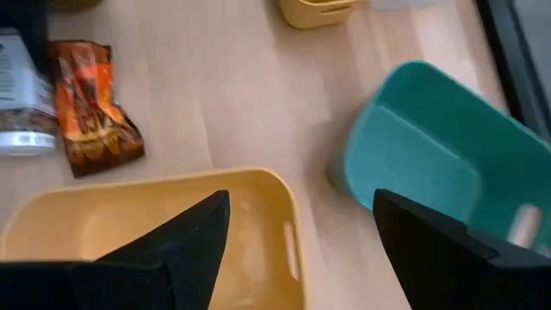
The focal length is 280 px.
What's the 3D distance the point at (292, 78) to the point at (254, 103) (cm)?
About 5.4 cm.
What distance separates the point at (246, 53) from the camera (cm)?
About 31.7 cm.
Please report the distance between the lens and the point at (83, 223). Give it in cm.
About 26.0 cm.
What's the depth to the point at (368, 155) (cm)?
About 32.3 cm.
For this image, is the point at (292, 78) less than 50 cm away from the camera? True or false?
True.
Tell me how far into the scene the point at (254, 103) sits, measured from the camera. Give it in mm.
About 311 mm.
